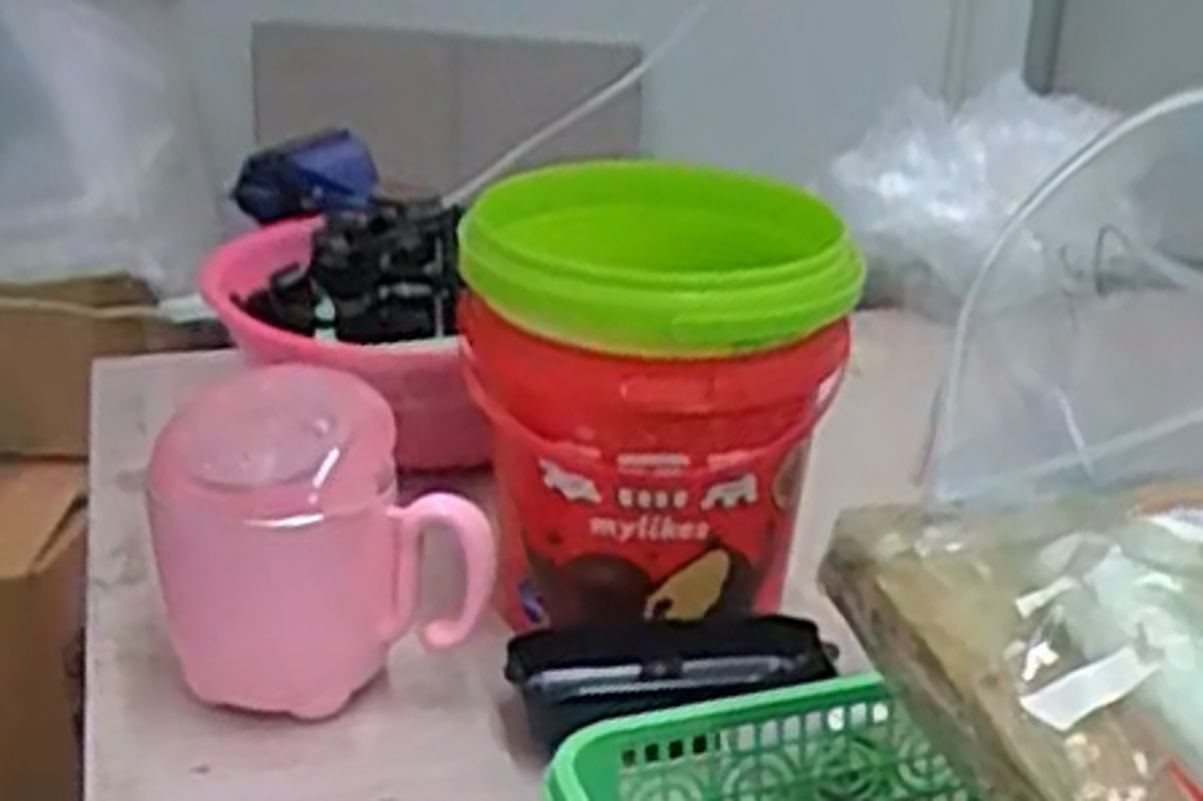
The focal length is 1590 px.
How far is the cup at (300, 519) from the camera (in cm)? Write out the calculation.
Opposite edges: (313, 365), (313, 720)
Physical size ≈ 12.0 cm
Apparent size = 720 − 365 = 355 px
Distance = focal length × physical size / apparent size = 1590 × 12.0 / 355 = 53.7 cm
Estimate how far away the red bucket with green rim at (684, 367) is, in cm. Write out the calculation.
Opposite edges: (661, 161), (661, 619)
Physical size ≈ 16.6 cm
Apparent size = 619 − 161 = 458 px
Distance = focal length × physical size / apparent size = 1590 × 16.6 / 458 = 57.6 cm
